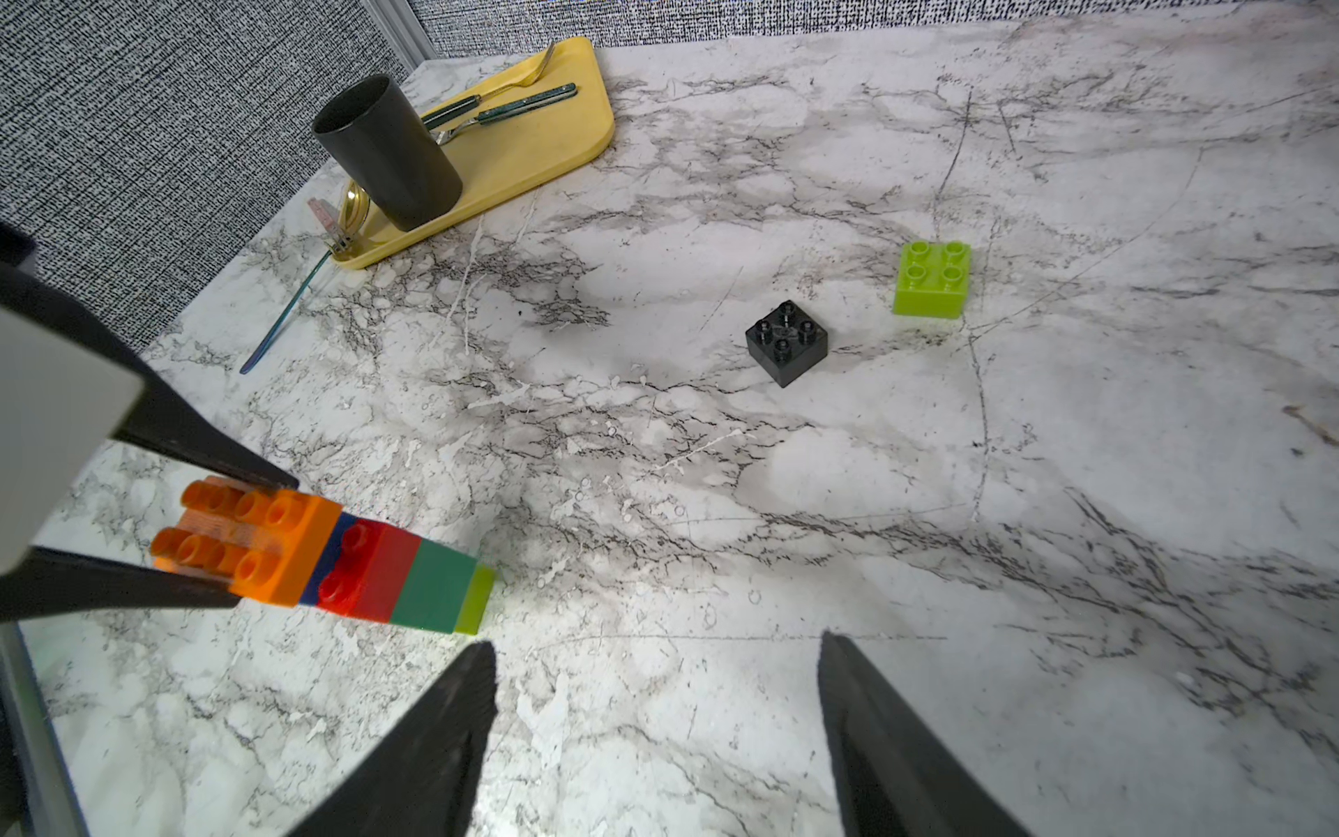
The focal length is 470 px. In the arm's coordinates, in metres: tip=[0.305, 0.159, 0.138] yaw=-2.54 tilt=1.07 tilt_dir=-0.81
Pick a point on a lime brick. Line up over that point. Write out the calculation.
Lime brick: at (932, 280)
Spot straight below the gripper: (744, 706)
Offset right in the image ≈ 0.119 m
Offset up in the image ≈ 0.175 m
Image right, in the arm's axes = (cos(yaw), sin(yaw)) = (cos(-2.54), sin(-2.54)) = (-0.824, -0.566)
Image up, in the arm's axes = (-sin(yaw), cos(yaw)) = (0.566, -0.824)
Move = offset right × image right + offset up × image up = 0.119 × (-0.824, -0.566) + 0.175 × (0.566, -0.824) = (0.001, -0.212) m
New position = tip + move = (0.305, 0.159) + (0.001, -0.212) = (0.306, -0.053) m
Length of the move = √(0.001² + (-0.212)²) = 0.212 m
Already lined up (within 0.02 m)? 0.212 ≥ 0.02, so no
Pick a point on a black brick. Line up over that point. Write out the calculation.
Black brick: at (784, 340)
Spot straight below the gripper: (744, 706)
Offset right in the image ≈ 0.042 m
Offset up in the image ≈ 0.157 m
Image right, in the arm's axes = (cos(yaw), sin(yaw)) = (cos(-2.54), sin(-2.54)) = (-0.824, -0.566)
Image up, in the arm's axes = (-sin(yaw), cos(yaw)) = (0.566, -0.824)
Move = offset right × image right + offset up × image up = 0.042 × (-0.824, -0.566) + 0.157 × (0.566, -0.824) = (0.054, -0.153) m
New position = tip + move = (0.305, 0.159) + (0.054, -0.153) = (0.359, 0.006) m
Length of the move = √(0.054² + (-0.153)²) = 0.162 m
Already lined up (within 0.02 m)? 0.162 ≥ 0.02, so no
